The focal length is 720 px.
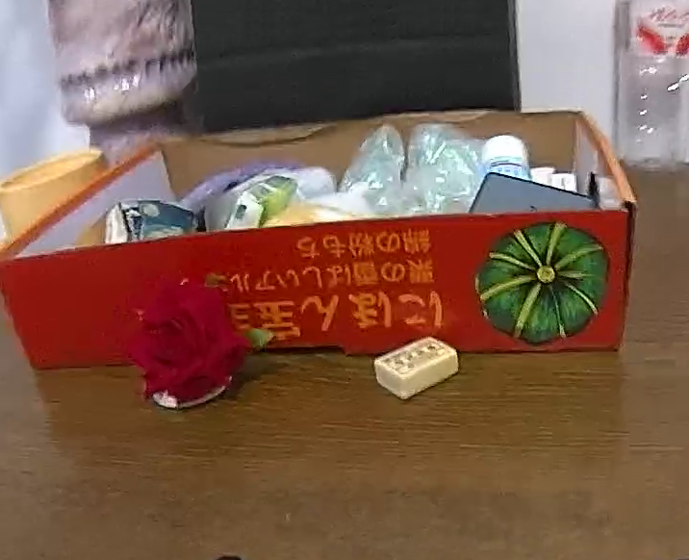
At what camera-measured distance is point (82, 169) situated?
0.514m

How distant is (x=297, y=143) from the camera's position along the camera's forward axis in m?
0.529

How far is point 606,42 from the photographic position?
58.1 centimetres

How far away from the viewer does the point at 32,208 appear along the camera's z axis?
0.505 m

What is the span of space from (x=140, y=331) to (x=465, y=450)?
0.153 metres

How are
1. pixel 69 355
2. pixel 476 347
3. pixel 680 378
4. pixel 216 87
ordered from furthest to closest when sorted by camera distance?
pixel 216 87 > pixel 69 355 > pixel 476 347 > pixel 680 378

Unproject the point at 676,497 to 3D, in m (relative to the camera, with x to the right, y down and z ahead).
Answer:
(0.115, 0.074, 0.221)

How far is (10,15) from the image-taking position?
2.319 feet

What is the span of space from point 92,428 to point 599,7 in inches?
20.48

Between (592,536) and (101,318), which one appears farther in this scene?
(101,318)

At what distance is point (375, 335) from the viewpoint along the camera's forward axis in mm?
333

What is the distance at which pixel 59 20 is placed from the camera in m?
0.566

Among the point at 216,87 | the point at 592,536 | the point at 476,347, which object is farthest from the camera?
the point at 216,87

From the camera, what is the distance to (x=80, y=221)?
17.41 inches

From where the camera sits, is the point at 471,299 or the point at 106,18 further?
the point at 106,18

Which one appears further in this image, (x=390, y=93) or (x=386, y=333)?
(x=390, y=93)

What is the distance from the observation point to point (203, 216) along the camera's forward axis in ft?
1.510

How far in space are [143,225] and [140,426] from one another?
11.0 centimetres

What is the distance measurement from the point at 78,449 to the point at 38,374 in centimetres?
9.6

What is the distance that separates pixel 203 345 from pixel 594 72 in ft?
1.495

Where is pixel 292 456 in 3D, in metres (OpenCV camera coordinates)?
(-0.022, 0.069, 0.278)

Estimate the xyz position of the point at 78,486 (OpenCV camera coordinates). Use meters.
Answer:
(-0.115, 0.082, 0.280)

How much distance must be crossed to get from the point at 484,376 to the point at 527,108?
0.388m
